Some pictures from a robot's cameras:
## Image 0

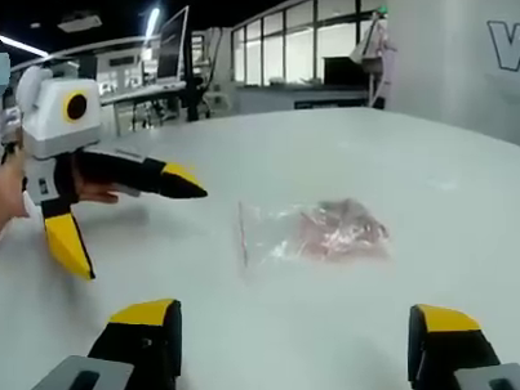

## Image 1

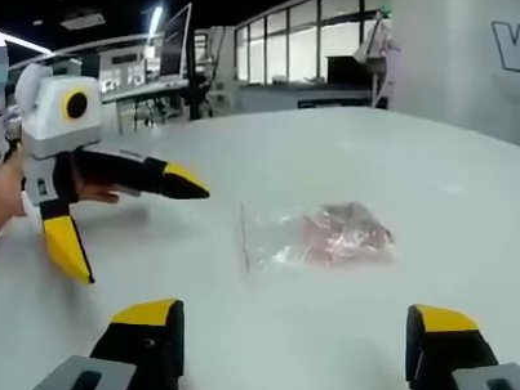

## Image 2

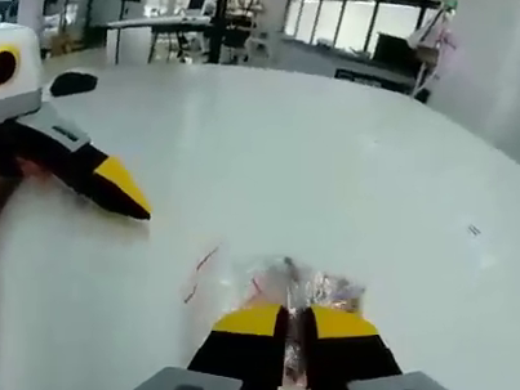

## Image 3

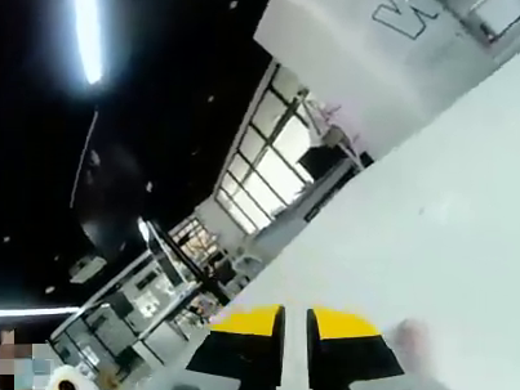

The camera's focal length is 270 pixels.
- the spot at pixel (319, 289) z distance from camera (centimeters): 42
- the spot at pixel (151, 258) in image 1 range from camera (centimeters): 23
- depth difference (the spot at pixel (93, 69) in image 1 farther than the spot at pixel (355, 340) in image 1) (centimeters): 276
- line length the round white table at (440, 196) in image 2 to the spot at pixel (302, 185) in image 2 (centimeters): 19
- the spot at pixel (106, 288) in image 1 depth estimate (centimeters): 19
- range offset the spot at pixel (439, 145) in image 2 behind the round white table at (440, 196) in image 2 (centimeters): 20
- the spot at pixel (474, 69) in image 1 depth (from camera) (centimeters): 158
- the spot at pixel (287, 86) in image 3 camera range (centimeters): 367
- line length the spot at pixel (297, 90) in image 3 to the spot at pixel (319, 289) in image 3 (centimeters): 360
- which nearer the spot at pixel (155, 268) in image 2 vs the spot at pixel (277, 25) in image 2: spot at pixel (155, 268) in image 2
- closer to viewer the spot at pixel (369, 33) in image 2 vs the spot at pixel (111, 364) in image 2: spot at pixel (111, 364) in image 2
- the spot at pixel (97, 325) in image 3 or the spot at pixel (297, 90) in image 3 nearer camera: spot at pixel (297, 90) in image 3
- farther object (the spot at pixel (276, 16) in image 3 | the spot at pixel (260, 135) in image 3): spot at pixel (260, 135) in image 3
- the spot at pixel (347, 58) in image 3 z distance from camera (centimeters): 227
